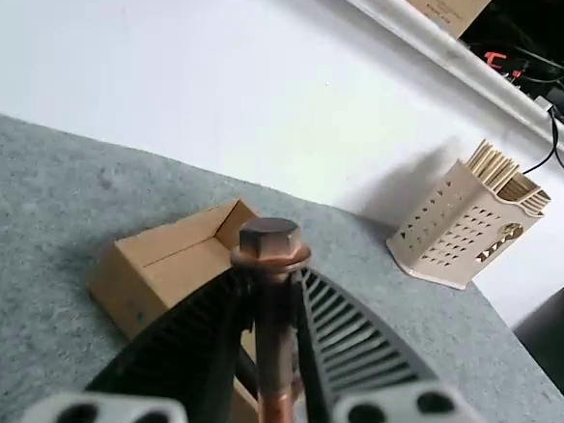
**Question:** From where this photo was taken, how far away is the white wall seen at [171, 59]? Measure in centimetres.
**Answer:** 42.5 cm.

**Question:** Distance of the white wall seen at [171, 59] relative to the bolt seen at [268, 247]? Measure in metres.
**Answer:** 0.363 m.

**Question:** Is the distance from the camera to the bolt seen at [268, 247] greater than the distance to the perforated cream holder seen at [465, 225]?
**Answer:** No.

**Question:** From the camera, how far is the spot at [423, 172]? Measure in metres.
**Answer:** 0.658 m.

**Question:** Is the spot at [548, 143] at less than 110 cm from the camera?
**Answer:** Yes.

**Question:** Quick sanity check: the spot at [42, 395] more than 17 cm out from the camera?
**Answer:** Yes.

